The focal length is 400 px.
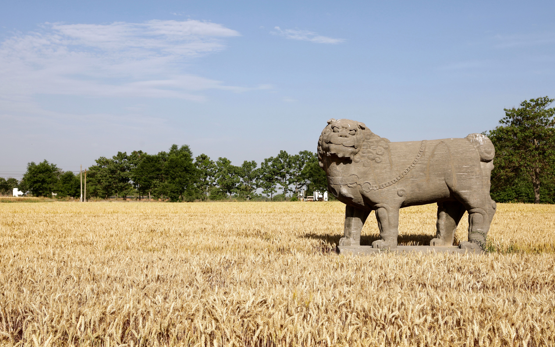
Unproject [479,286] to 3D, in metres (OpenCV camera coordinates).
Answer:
(2.29, 1.28, 4.52)

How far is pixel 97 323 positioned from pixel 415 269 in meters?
3.92

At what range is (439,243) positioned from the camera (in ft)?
25.2

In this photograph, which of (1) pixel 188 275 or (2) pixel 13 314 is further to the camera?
(1) pixel 188 275

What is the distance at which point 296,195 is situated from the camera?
6769 centimetres

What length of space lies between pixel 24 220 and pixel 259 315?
51.3ft

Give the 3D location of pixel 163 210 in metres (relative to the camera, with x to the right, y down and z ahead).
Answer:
(-7.49, 2.40, 26.00)

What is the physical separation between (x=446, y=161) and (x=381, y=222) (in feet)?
5.03

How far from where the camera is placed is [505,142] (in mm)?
37535

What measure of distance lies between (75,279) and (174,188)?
52070 millimetres

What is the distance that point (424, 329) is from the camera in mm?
3091

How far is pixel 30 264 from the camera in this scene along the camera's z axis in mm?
5651

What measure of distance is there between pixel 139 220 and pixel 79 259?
9.98 m

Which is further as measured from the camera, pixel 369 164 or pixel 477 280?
pixel 369 164

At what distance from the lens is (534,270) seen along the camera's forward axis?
5359mm

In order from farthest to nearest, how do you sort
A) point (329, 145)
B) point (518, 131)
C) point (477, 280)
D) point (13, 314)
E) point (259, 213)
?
point (518, 131) → point (259, 213) → point (329, 145) → point (477, 280) → point (13, 314)

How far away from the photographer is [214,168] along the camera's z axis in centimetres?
7098

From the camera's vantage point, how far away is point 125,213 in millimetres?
22651

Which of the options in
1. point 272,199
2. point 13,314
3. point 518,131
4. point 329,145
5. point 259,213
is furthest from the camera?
point 272,199

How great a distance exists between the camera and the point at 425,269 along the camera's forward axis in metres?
5.31

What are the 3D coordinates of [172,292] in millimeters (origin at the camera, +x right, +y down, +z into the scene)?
(-1085, 1232, 4112)

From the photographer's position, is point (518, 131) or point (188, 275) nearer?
point (188, 275)

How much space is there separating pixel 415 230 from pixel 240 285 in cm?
881
